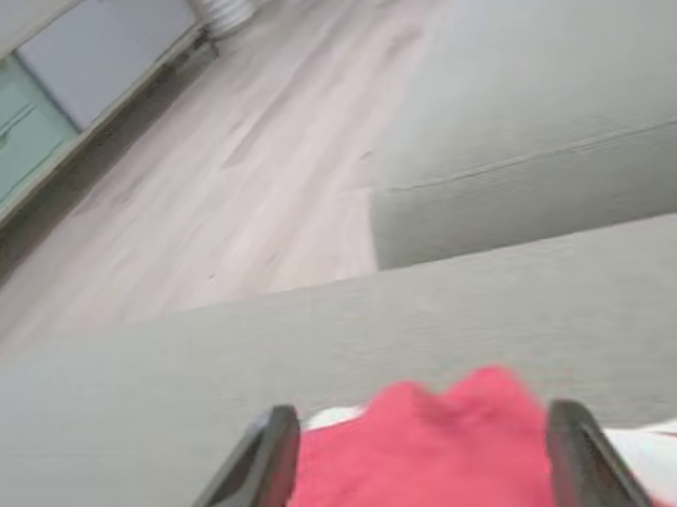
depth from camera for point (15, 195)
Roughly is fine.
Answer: 7 feet
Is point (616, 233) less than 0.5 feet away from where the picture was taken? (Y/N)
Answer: N
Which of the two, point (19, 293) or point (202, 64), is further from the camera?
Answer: Point (202, 64)
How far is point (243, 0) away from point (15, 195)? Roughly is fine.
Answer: 6 feet
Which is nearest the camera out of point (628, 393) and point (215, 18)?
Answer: Point (628, 393)
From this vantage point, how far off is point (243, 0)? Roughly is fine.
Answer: 11 feet
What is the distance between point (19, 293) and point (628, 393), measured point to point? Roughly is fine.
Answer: 7 feet
